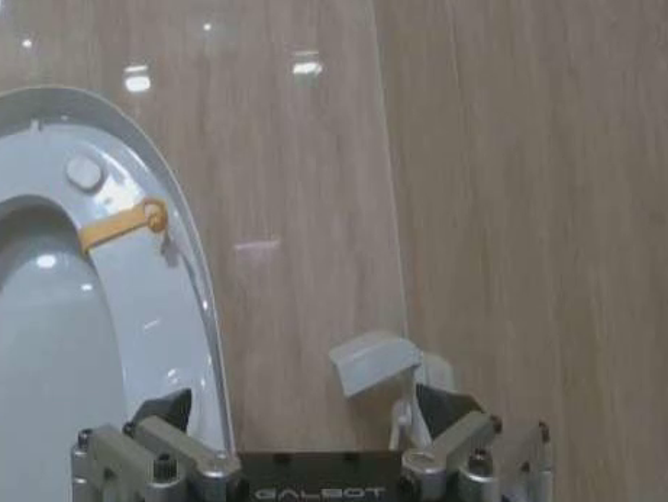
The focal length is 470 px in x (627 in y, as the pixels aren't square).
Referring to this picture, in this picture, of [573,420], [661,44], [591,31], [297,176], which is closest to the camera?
[661,44]

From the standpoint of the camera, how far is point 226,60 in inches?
30.02

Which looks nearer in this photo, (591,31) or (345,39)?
(591,31)

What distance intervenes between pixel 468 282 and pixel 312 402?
10.49 inches

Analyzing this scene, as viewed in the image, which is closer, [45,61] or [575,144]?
[575,144]

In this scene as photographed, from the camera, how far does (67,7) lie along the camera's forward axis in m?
0.715

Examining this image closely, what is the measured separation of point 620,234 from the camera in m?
0.373

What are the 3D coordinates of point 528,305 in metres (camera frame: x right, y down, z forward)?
(0.196, 0.041, 0.499)

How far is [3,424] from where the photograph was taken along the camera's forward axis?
0.422m

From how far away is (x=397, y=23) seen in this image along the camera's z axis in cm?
77.3

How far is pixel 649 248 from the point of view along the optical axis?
0.350 meters

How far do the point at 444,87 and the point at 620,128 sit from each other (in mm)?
295

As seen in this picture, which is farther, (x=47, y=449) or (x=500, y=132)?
(x=500, y=132)

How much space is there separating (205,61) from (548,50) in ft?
1.714

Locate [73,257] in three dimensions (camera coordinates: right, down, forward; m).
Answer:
(-0.267, 0.005, 0.456)

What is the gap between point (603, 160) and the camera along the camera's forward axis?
384 mm

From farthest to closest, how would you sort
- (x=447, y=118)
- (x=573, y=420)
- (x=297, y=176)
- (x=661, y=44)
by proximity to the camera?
(x=297, y=176)
(x=447, y=118)
(x=573, y=420)
(x=661, y=44)

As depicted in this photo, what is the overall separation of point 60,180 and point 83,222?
48mm

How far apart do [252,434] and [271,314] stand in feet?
0.456

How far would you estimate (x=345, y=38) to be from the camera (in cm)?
80.7

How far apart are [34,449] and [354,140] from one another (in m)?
0.560

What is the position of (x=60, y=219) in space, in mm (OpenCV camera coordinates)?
(-279, -24, 452)

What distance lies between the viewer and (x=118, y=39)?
72.8 cm
